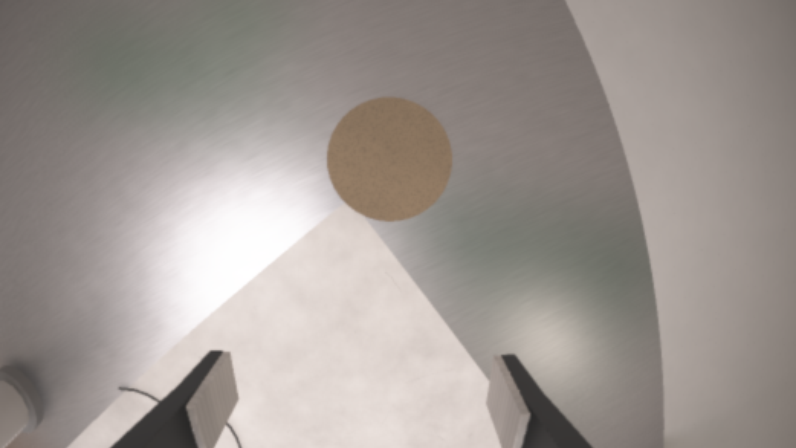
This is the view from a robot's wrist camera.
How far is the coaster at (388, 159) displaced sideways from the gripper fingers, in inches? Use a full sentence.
The side-to-side move that centers the gripper on the coaster at (388, 159) is 0.5 in right.
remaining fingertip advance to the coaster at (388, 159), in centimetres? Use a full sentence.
The gripper's remaining advance to be level with the coaster at (388, 159) is 22.8 cm.
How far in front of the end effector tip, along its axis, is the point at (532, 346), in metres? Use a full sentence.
Measured along the approach axis, the fingertips are short of the point at (532, 346) by 0.232 m.
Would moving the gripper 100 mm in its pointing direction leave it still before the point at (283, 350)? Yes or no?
yes
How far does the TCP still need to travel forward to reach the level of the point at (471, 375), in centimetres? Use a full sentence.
To be level with the point at (471, 375), the gripper must still advance 22.5 cm.
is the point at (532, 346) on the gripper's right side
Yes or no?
yes
